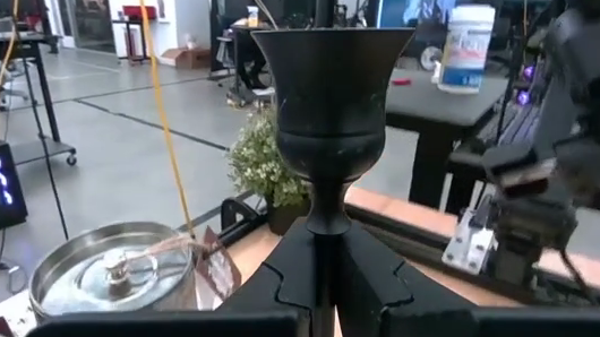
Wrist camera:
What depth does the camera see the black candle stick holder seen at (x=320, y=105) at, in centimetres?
About 8 centimetres
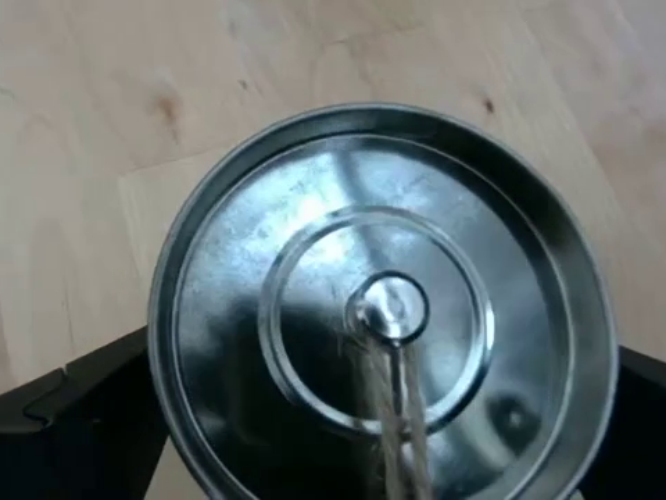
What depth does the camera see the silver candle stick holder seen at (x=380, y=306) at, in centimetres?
About 8 centimetres
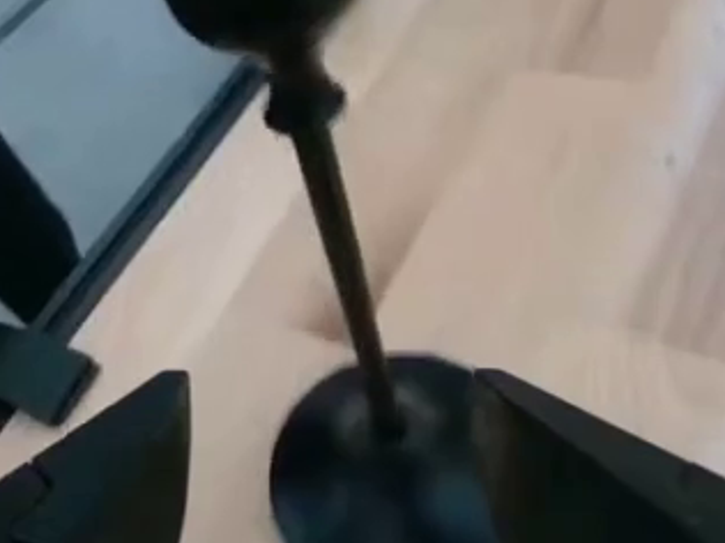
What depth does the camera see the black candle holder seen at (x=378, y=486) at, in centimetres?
About 19 centimetres
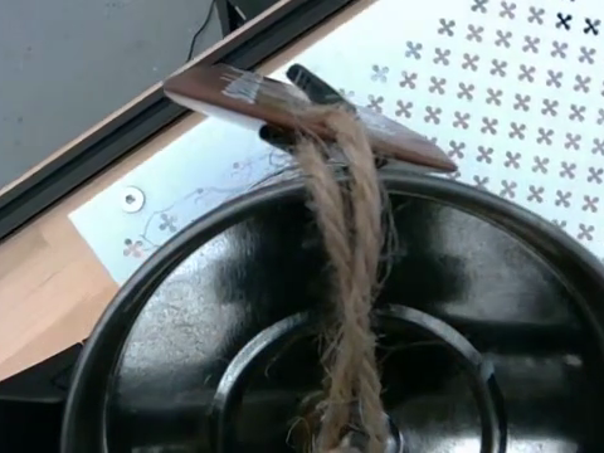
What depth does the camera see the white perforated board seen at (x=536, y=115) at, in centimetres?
About 16 centimetres
